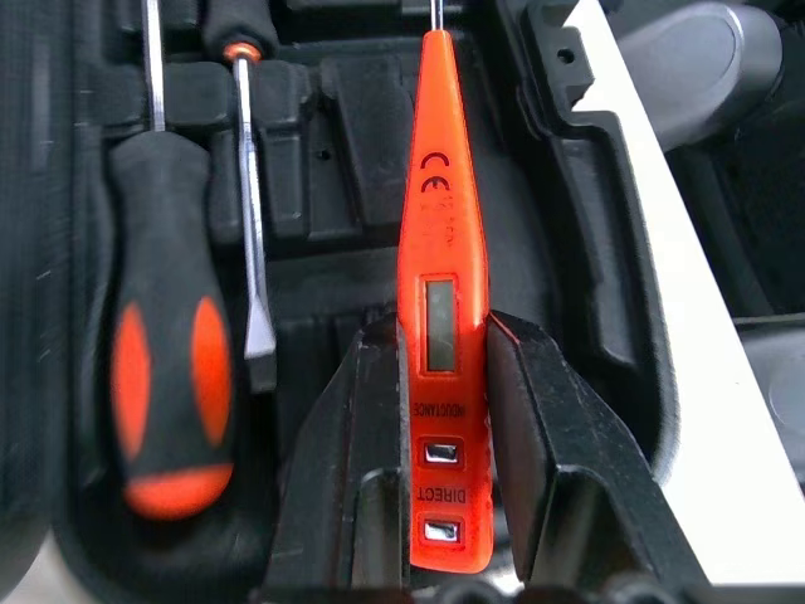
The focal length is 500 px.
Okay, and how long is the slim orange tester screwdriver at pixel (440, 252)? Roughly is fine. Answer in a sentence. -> At full length, the slim orange tester screwdriver at pixel (440, 252) measures close to 11 cm.
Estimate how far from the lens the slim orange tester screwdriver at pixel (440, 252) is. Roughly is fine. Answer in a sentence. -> From the viewpoint of this photo, the slim orange tester screwdriver at pixel (440, 252) is 9 cm away.
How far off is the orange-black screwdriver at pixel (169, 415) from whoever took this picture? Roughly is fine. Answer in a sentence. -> Relative to the camera, the orange-black screwdriver at pixel (169, 415) sits at a depth of 10 cm.
